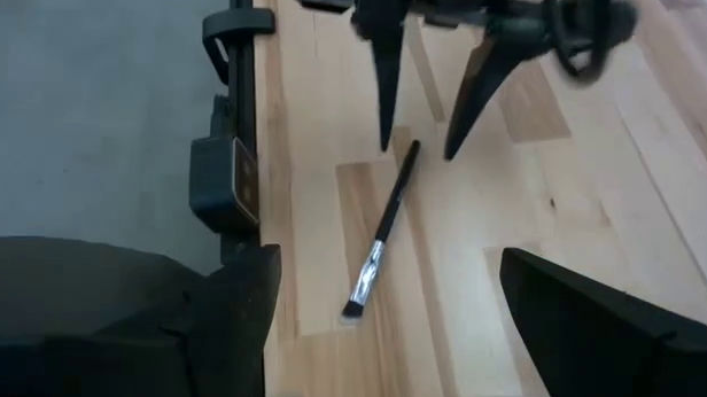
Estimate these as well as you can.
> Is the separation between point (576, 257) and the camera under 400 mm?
yes
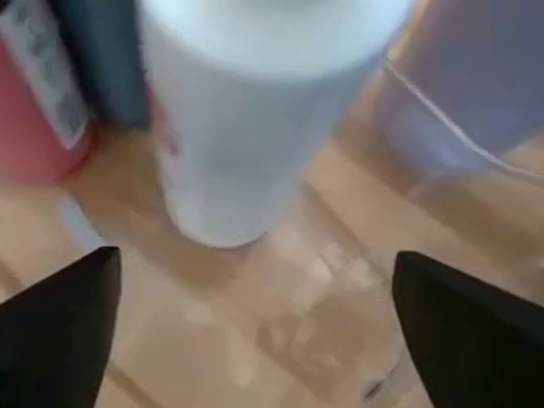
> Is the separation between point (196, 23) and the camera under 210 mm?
yes
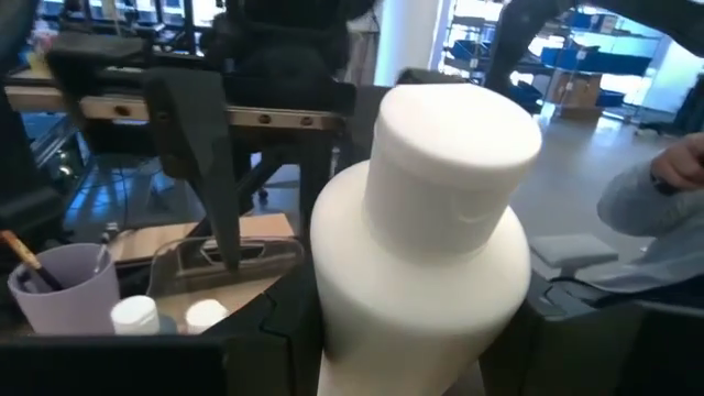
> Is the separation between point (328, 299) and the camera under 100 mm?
yes
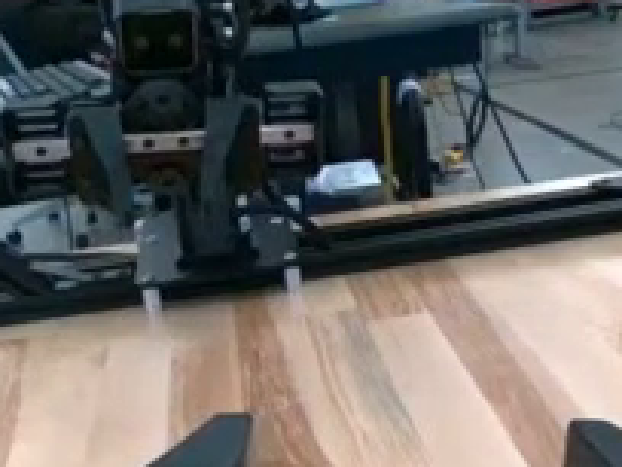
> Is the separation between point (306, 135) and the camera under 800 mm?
yes
